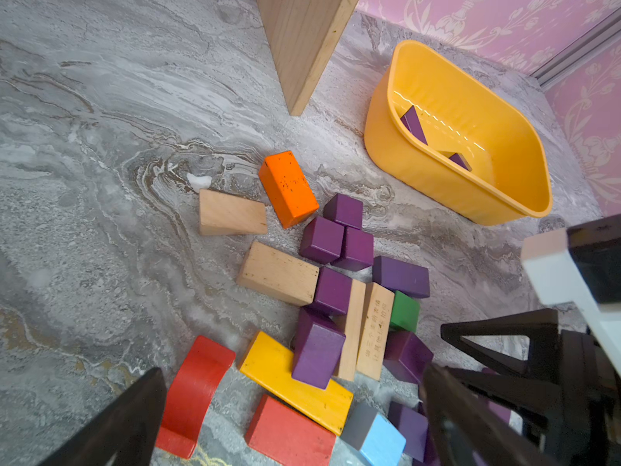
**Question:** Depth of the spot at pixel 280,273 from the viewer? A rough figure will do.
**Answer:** Roughly 8 in.

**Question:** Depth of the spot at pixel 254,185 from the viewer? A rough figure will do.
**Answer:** Roughly 10 in.

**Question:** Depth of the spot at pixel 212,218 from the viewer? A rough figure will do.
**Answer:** Roughly 8 in.

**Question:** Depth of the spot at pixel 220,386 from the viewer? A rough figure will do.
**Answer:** Roughly 7 in.

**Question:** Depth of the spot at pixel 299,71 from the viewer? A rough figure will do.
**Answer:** Roughly 10 in.

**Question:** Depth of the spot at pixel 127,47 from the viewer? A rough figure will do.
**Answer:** Roughly 10 in.

